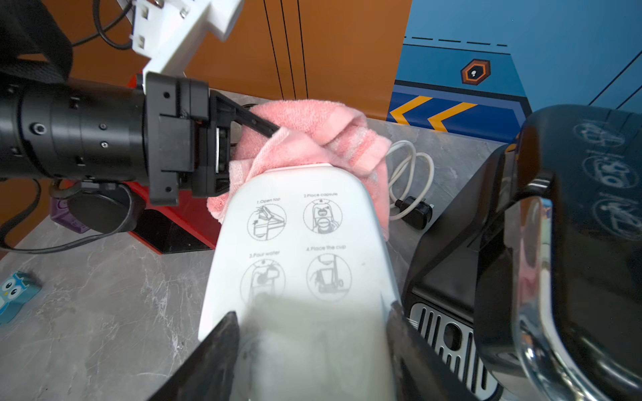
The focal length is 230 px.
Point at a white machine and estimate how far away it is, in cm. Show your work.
Position in the image: (306, 283)
Edge pixels: (208, 281), (395, 282)
Span in the image = √((395 - 208)² + (282 - 281)²) = 187 px
True span ≈ 9.0 cm
Depth = focal length · true span / span in the image = 230 · 9.0 / 187 = 11.1 cm
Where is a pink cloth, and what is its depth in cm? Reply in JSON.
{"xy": [324, 132], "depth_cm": 18.1}
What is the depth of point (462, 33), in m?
0.383
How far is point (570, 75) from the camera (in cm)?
37.1
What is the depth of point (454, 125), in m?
0.505
